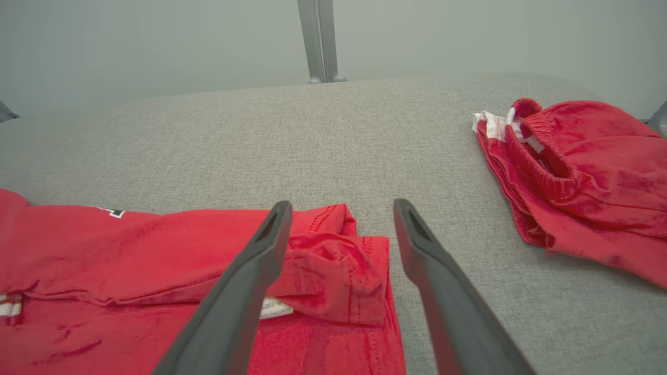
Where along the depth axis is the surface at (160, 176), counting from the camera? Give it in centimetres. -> Somewhere near 25.2cm.
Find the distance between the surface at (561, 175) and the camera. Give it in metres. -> Its depth is about 0.180m.
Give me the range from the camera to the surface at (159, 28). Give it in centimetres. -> About 58.0cm.
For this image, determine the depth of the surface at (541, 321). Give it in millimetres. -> That's 153mm.
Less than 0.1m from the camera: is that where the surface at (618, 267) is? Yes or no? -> No
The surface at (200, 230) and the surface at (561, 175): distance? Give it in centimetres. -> I get 26.4cm.
